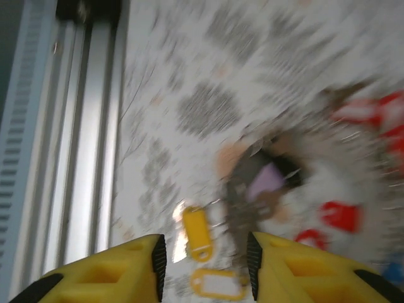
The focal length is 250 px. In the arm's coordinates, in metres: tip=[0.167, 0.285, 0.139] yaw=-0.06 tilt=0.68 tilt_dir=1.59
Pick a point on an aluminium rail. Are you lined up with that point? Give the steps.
Aluminium rail: pixel (63, 126)
Going straight down, the gripper lands at: (214, 226)
Gap right in the picture ≈ -0.153 m
Gap up in the picture ≈ 0.100 m
Picture right, in the arm's axes = (cos(yaw), sin(yaw)) = (cos(-0.06), sin(-0.06)) = (0.998, -0.060)
Picture up, in the arm's axes = (-sin(yaw), cos(yaw)) = (0.060, 0.998)
Move = gap right * picture right + gap up * picture up = -0.153 * (0.998, -0.060) + 0.100 * (0.060, 0.998) = (-0.147, 0.109) m
Goal = tip + move = (0.167, 0.285) + (-0.147, 0.109) = (0.020, 0.394) m
Distance to move = sqrt((-0.147)^2 + 0.109^2) = 0.183 m
Lined up (within 0.02 m)? 0.183 >= 0.02, so no
